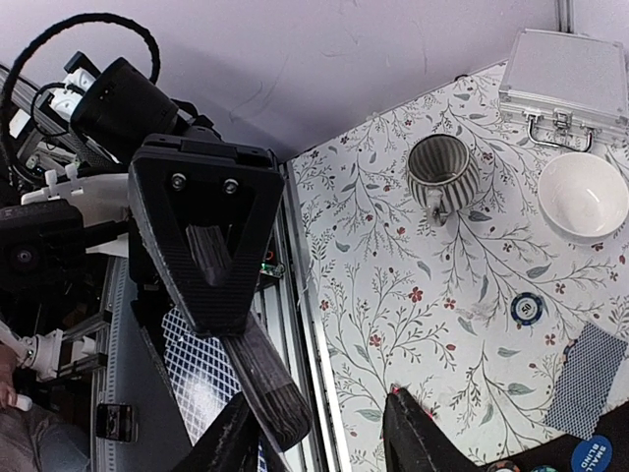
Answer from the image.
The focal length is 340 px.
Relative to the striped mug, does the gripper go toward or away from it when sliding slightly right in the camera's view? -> toward
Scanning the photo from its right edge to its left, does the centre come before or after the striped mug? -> after
